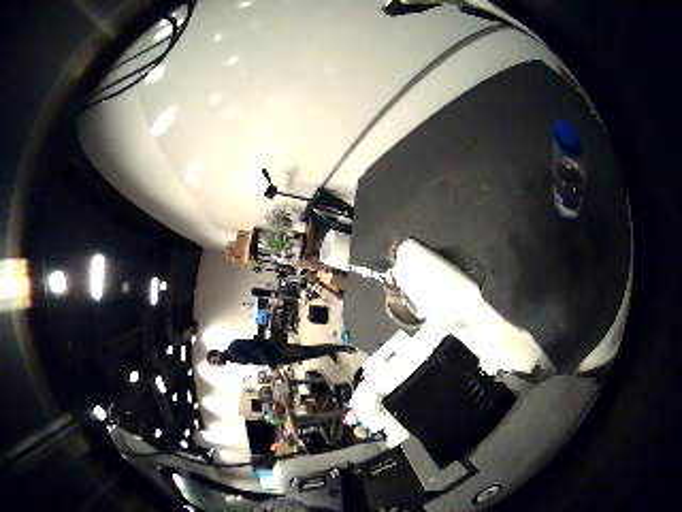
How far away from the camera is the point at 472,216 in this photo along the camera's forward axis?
29.8 cm

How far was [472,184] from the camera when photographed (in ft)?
0.966

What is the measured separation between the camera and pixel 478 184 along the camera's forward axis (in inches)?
11.10

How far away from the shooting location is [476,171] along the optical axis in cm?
28.3
